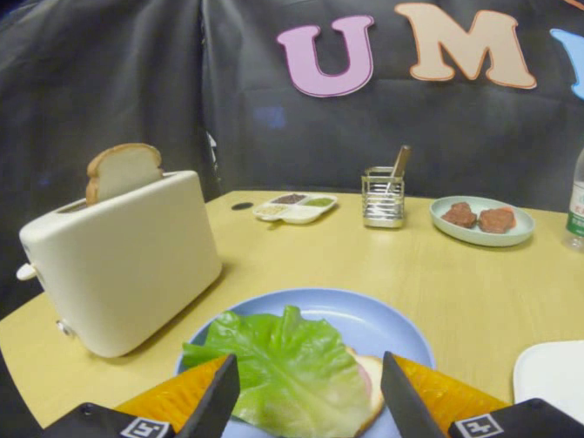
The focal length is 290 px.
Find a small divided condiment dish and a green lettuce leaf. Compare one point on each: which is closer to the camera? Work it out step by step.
Small divided condiment dish: at (296, 206), depth ≈ 66.0 cm
Green lettuce leaf: at (287, 370), depth ≈ 19.0 cm
Depths: 19.0 < 66.0
Closer: green lettuce leaf
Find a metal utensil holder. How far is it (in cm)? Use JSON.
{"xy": [384, 196], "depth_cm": 51.0}
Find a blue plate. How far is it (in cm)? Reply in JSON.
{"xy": [361, 318], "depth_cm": 27.1}
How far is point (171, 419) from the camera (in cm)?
7.4
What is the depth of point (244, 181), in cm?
97.7
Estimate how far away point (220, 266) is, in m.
0.393
